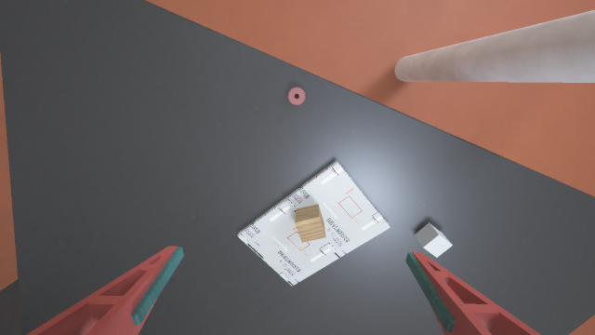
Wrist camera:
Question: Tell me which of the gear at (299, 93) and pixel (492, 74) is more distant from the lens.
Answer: pixel (492, 74)

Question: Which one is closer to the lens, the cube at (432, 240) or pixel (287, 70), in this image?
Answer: pixel (287, 70)

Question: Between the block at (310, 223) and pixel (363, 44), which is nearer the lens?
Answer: block at (310, 223)

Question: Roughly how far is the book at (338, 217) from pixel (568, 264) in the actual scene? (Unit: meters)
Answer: 0.415

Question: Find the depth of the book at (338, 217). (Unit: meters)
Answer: 0.371

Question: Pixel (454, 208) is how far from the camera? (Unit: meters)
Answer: 0.368

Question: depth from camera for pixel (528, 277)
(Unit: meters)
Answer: 0.410

